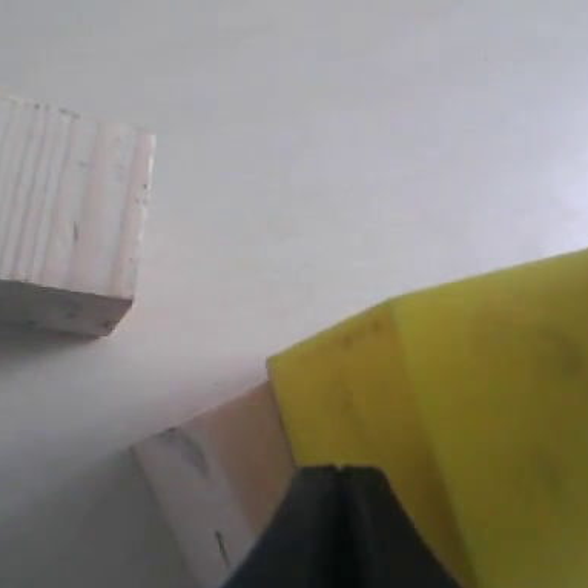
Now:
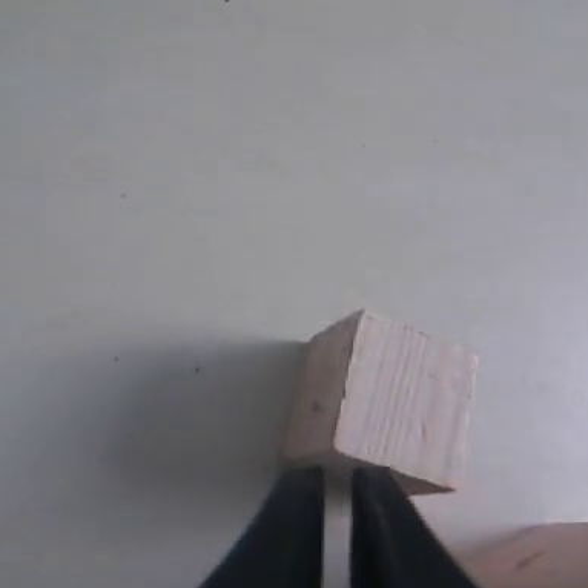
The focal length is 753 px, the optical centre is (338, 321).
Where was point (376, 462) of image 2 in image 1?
[3, 278]
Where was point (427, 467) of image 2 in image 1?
[84, 275]
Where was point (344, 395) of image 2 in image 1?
out of view
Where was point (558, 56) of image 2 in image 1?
out of view
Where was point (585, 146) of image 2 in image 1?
out of view
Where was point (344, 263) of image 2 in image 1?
[12, 62]
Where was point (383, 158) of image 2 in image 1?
out of view
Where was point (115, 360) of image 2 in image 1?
out of view
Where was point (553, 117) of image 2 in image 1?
out of view
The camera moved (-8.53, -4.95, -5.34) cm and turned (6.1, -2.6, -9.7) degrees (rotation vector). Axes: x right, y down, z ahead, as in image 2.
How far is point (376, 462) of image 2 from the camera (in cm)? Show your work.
Match in image 1: (3, 278)
Lens distortion: small
With the camera's turn undone = (3, 278) rotated by (-6.1, 2.6, 9.7) degrees = (49, 306)
Parallax in x = 49 − 376 = -327 px
Pixels from centre = 49 − 338 = -289 px
Depth = (focal length × move right − pixels from centre × move ahead) ÷ parallax = (753 × (-8.53) − (-289) × (-5.34)) ÷ (-327) = (-6423.09 − 1543.26) ÷ (-327) = -7966.35 ÷ (-327) = 24.4 cm
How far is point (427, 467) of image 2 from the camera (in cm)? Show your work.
Match in image 1: (84, 275)
Lens distortion: small
With the camera's turn undone = (84, 275) rotated by (-6.1, 2.6, 9.7) degrees = (127, 316)
Parallax in x = 127 − 427 = -300 px
Pixels from centre = 127 − 338 = -211 px
Depth = (focal length × move right − pixels from centre × move ahead) ÷ parallax = (753 × (-8.53) − (-211) × (-5.34)) ÷ (-300) = (-6423.09 − 1126.74) ÷ (-300) = -7549.83 ÷ (-300) = 25.2 cm
